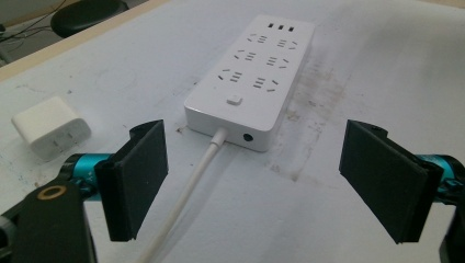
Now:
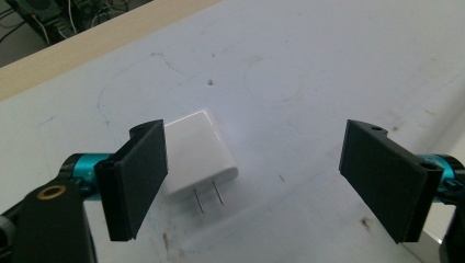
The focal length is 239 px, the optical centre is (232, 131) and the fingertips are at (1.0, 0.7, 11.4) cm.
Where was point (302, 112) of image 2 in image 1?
[137, 90]
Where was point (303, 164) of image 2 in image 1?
[139, 115]
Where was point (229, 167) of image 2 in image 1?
[75, 118]
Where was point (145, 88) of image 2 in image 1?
[12, 107]
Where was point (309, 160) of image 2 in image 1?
[143, 112]
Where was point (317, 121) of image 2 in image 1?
[147, 92]
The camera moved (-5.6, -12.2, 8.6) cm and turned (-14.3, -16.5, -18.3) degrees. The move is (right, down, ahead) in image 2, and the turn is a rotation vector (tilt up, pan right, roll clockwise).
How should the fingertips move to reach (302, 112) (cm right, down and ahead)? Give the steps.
Same point in image 1: (137, 90)
Lens distortion: small
With the camera's turn undone = (137, 90) rotated by (14.3, 16.5, 18.3) degrees = (232, 11)
Shift in y = 11 - 112 = -101 px
Pixels from centre = 11 - 131 = -120 px
Depth = (focal length · move down - pixels from centre · move ahead) / shift = (239 · (-12.2) - (-120) · 8.6) / (-101) = (-2915.8 - (-1032)) / (-101) = -1883.8 / (-101) = 18.7 cm
Right of the camera = (x - centre x) · depth / focal length = (302 - 232) · 18.7 / 239 = 5.5 cm
Down from the camera = (y - centre y) · depth / focal length = (112 - 131) · 18.7 / 239 = -1.5 cm
Offset = (right, down, depth) - fingertips = (5.5, -1.5, 18.7) - (1.0, 0.7, 11.4) = (4.5, -2.2, 7.3) cm
Between the fingers? no
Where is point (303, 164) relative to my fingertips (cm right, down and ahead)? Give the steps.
Same point in image 1: (139, 115)
Lens distortion: small
With the camera's turn undone = (139, 115) rotated by (14.3, 16.5, 18.3) degrees = (227, 38)
Shift in y = 38 - 164 = -126 px
Pixels from centre = 38 - 131 = -93 px
Depth = (focal length · move down - pixels from centre · move ahead) / shift = (239 · (-12.2) - (-93) · 8.6) / (-126) = (-2915.8 - (-799.8)) / (-126) = -2116 / (-126) = 16.8 cm
Right of the camera = (x - centre x) · depth / focal length = (303 - 232) · 16.8 / 239 = 5.0 cm
Down from the camera = (y - centre y) · depth / focal length = (164 - 131) · 16.8 / 239 = 2.3 cm
Offset = (right, down, depth) - fingertips = (5.0, 2.3, 16.8) - (1.0, 0.7, 11.4) = (4.0, 1.6, 5.4) cm
Between the fingers? no
